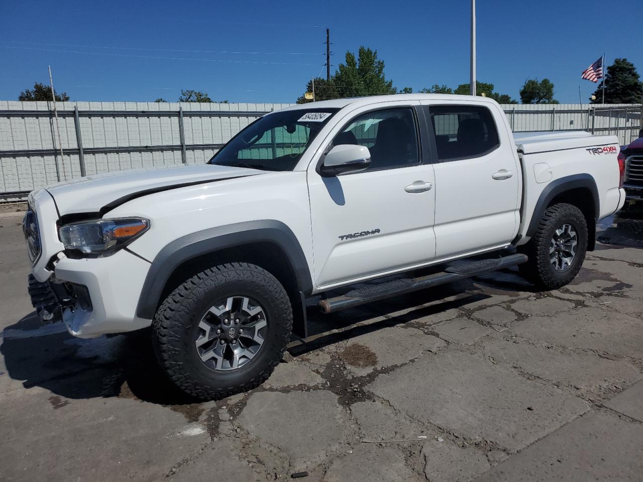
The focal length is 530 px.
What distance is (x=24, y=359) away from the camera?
4227mm

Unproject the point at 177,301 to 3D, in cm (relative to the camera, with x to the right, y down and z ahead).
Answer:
(-85, 36, 313)

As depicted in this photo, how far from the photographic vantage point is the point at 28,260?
7.67 meters

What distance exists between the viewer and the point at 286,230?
3486 mm

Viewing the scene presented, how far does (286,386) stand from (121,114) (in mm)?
12697

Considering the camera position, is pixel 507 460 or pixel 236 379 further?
pixel 236 379

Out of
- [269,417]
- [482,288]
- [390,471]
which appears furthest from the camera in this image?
[482,288]

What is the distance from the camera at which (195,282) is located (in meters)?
3.20

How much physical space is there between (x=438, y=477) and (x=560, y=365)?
65.2 inches

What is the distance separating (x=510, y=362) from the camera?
386cm

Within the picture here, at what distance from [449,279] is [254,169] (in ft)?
6.12

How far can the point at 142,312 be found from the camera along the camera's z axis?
306 centimetres

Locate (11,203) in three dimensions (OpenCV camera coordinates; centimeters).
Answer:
(-801, -98, 1375)

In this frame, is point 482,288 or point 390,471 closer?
point 390,471

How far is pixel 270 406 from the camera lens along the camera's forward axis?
335cm

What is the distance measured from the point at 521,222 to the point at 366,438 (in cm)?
286

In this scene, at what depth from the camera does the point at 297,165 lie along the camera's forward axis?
370cm

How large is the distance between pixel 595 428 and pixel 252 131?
3.37 meters

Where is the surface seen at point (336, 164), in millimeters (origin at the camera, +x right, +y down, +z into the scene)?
(100, -516, 3582)

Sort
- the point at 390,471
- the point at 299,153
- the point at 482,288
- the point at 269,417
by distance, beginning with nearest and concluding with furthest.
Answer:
the point at 390,471 < the point at 269,417 < the point at 299,153 < the point at 482,288

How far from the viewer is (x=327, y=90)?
41.7 m

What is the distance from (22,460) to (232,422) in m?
1.12

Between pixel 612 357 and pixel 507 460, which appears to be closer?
pixel 507 460
